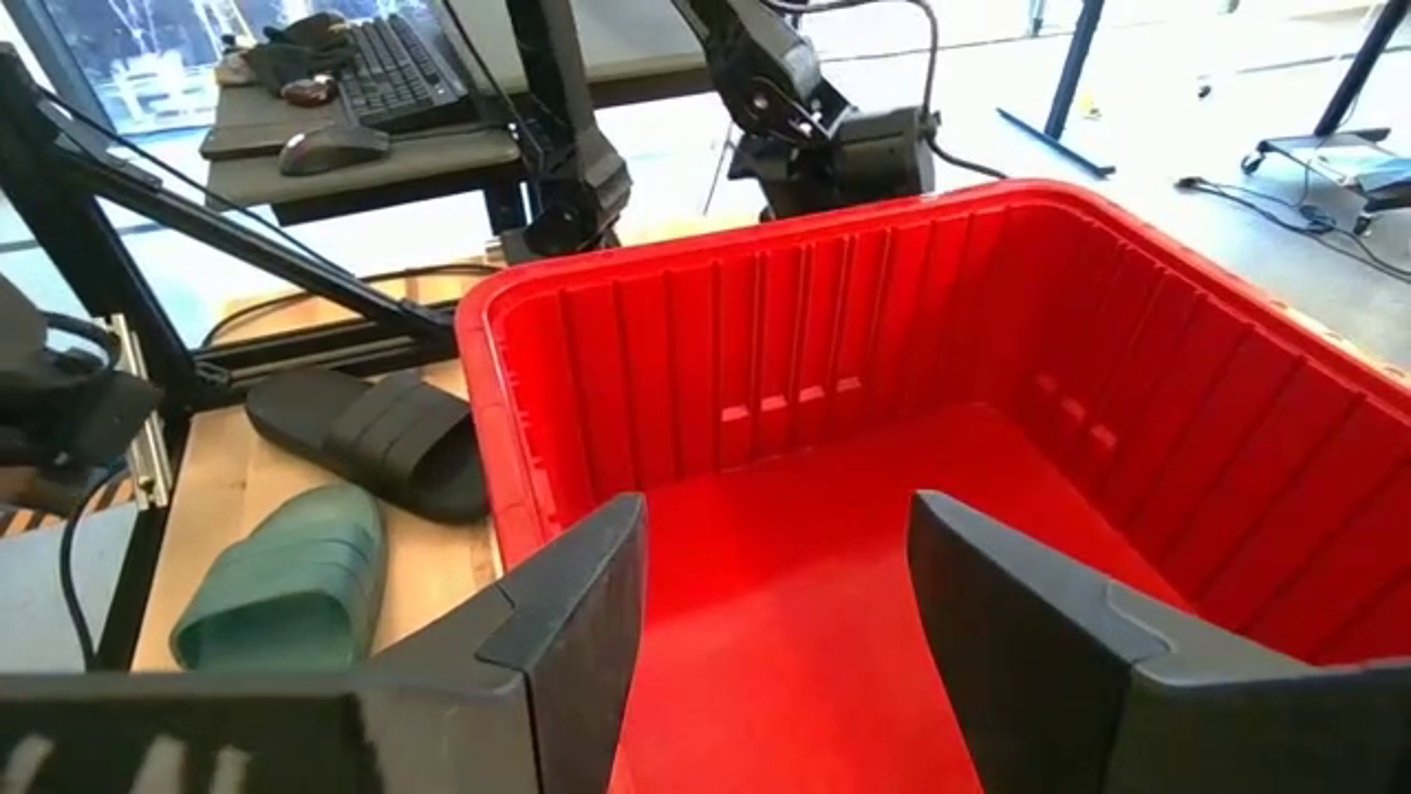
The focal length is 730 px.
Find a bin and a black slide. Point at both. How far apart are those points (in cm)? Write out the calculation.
Bin: at (973, 342), depth ≈ 58.3 cm
Black slide: at (384, 431), depth ≈ 54.5 cm
Gap in the image plane ≈ 46.2 cm
Depth gap = 58.3 - 54.5 = 3.8 cm
Straight-line distance = √(gap in the image plane² + depth gap²) = √(46.2² + 3.8²) = 46.4 cm
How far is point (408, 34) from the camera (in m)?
1.103
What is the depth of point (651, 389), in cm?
49.0
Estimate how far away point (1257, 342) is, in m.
0.412
